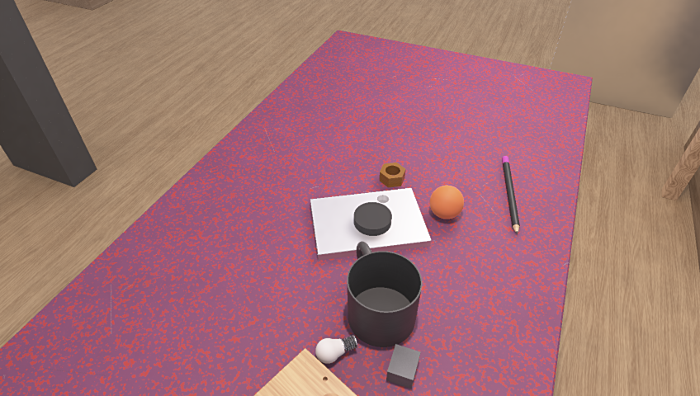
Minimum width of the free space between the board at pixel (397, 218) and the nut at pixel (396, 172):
0.016 m
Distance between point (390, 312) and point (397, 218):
0.180 m
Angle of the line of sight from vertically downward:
46°
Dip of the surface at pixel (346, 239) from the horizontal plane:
0°
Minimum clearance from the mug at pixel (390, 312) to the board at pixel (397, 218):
0.025 m
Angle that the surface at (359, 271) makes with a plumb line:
0°
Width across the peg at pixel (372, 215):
0.047 m
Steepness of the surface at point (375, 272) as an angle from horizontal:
90°
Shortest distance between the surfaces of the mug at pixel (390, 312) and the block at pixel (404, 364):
0.008 m
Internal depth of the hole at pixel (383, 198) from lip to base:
0.009 m
